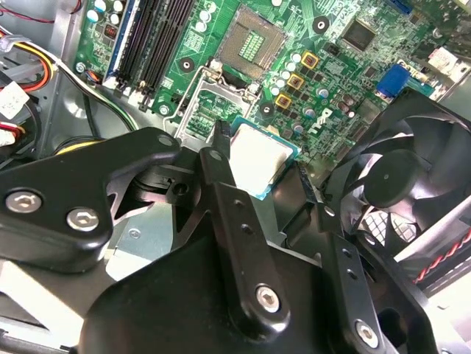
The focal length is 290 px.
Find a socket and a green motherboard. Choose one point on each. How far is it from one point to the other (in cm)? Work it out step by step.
Socket: pixel (254, 44), depth ≈ 22.0 cm
Green motherboard: pixel (323, 59), depth ≈ 22.7 cm
Gap in the image plane ≈ 5.5 cm
Depth gap = 22.7 − 22.0 = 0.7 cm
Straight-line distance = √(gap in the image plane² + depth gap²) = √(5.5² + 0.7²) = 5.5 cm
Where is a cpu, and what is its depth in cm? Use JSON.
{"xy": [259, 159], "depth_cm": 15.0}
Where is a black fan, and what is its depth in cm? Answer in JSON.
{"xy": [413, 177], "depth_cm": 15.4}
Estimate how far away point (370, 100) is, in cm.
24.3
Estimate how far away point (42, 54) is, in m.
0.209
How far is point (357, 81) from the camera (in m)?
0.235
